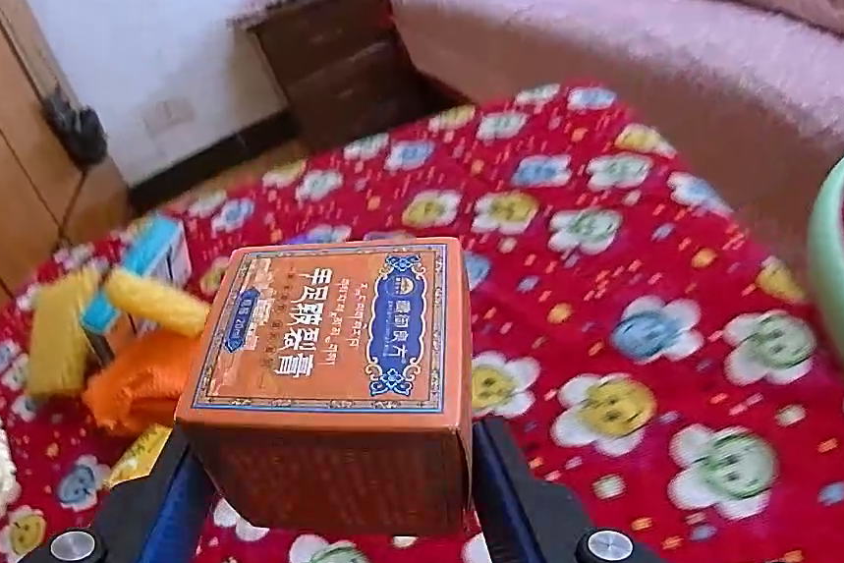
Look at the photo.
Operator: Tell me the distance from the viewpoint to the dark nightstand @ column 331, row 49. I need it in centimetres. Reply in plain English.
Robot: The estimated depth of the dark nightstand @ column 331, row 49 from the camera is 176.3 cm.
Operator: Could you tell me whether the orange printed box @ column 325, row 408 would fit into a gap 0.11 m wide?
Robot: yes
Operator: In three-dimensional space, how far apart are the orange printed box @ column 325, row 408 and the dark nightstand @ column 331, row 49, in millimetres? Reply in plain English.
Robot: Taking depth into account, the orange printed box @ column 325, row 408 and the dark nightstand @ column 331, row 49 are 1806 mm apart.
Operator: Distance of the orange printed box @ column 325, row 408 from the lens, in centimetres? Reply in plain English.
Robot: The camera is separated from the orange printed box @ column 325, row 408 by 9.6 cm.
